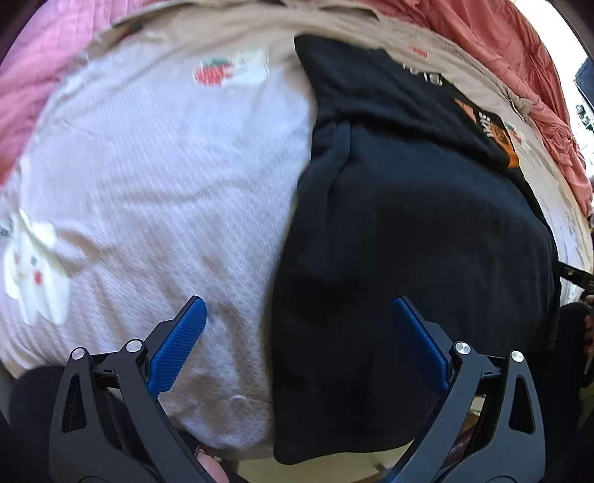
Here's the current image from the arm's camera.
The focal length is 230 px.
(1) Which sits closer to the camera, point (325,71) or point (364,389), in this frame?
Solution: point (364,389)
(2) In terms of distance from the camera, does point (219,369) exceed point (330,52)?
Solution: no
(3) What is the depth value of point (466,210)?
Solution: roughly 147 millimetres
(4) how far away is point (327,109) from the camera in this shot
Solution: roughly 165 millimetres
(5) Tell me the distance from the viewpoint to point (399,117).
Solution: roughly 176 millimetres
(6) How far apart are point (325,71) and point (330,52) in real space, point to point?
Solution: roughly 43 millimetres
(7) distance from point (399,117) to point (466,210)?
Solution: roughly 103 millimetres
